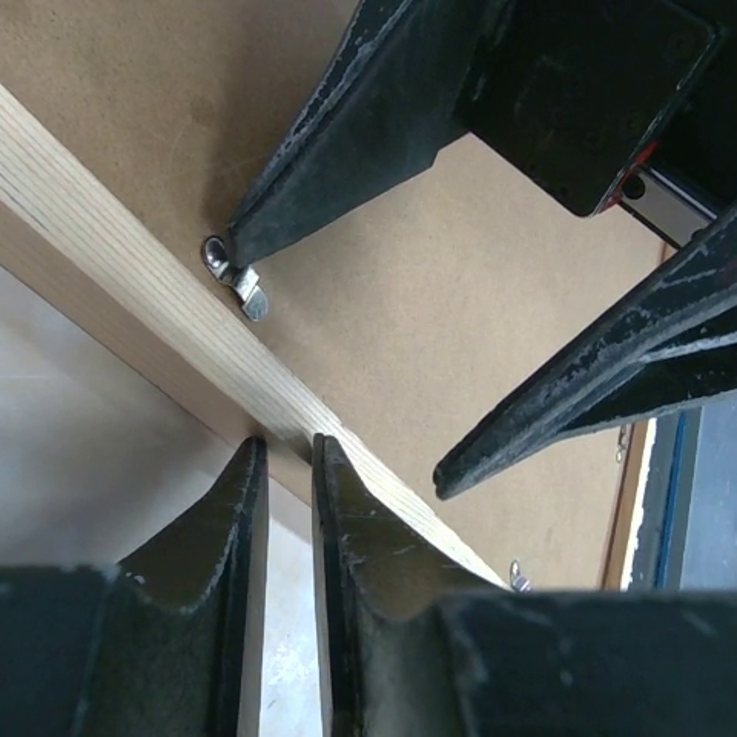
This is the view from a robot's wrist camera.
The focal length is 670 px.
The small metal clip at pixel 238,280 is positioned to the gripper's left.
